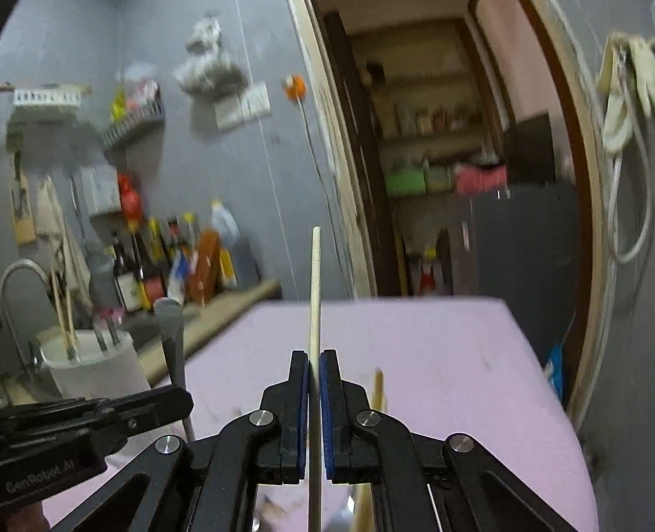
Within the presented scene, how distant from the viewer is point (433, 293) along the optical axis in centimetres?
164.7

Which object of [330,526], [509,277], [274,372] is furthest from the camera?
[509,277]

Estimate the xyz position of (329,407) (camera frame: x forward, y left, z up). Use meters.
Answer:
(0.084, -0.001, -0.043)

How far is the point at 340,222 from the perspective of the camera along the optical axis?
75.8cm

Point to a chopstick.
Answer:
(315,278)

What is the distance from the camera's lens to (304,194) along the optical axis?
2.491ft

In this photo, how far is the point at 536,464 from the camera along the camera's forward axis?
0.143m

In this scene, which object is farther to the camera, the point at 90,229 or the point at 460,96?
the point at 460,96

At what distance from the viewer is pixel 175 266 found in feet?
2.453

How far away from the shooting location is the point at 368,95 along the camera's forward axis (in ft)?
5.839

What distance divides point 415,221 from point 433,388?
70.91 inches

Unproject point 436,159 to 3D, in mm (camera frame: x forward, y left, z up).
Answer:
(1789, -714, 701)

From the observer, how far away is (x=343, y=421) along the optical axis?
0.078 m

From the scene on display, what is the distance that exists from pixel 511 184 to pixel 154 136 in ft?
5.281

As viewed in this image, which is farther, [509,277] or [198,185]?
[509,277]

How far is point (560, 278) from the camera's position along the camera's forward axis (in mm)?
931

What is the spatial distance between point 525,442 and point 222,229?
2.527 feet

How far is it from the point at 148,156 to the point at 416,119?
1.617 m
